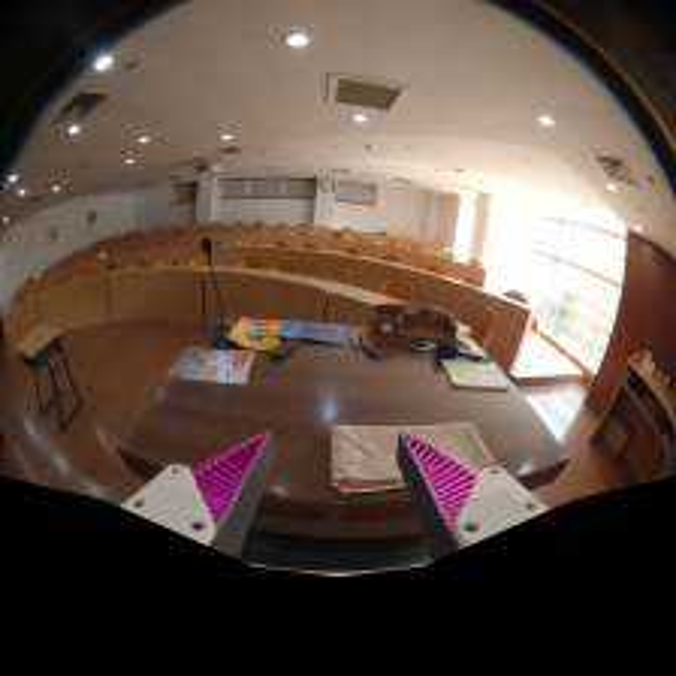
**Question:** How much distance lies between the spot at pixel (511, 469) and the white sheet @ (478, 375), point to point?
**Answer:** 454 mm

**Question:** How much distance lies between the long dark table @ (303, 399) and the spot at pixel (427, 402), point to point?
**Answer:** 364 mm

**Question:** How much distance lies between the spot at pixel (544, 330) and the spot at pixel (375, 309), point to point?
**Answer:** 4762 mm

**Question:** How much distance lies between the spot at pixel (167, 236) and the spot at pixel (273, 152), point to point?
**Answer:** 3415 mm

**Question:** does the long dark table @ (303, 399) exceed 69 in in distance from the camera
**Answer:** nope

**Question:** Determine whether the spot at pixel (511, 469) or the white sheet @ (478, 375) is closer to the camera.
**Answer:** the spot at pixel (511, 469)

